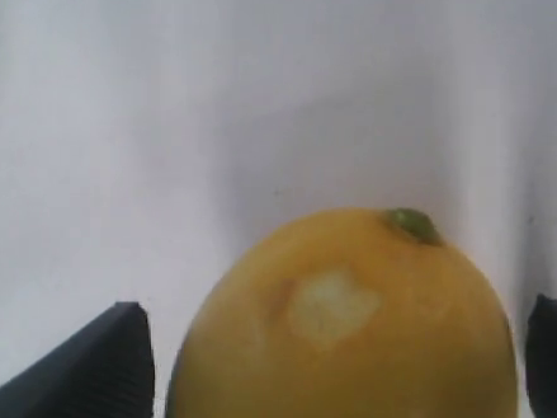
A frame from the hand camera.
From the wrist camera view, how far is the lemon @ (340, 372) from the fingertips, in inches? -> 1.4 in
